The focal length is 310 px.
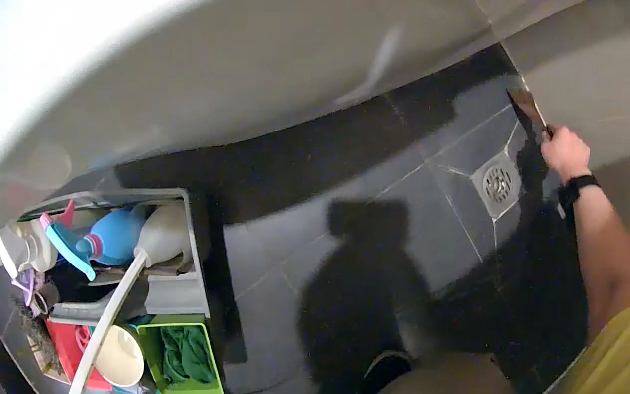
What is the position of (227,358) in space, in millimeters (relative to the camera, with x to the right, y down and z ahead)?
(-161, 266, 455)

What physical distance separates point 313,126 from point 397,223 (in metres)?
0.205

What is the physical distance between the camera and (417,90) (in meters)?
0.471

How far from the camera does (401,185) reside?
1.584 ft

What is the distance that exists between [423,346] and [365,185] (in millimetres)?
312

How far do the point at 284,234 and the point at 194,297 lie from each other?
0.579 feet

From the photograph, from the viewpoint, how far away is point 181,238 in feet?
1.151

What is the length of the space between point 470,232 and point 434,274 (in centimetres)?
10.2

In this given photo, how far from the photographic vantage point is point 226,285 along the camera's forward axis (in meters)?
0.461

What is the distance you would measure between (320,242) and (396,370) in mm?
281

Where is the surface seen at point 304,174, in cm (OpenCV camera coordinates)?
(-1.7, -3.4, 46.9)

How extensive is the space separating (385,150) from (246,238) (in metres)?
0.259

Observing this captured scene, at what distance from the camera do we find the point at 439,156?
48.5cm

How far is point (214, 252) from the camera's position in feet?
1.511

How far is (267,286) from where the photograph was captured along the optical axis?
46.6 centimetres

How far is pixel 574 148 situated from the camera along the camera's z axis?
344mm

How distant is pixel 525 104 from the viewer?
19.23 inches

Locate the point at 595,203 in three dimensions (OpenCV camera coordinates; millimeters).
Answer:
(360, 3, 272)
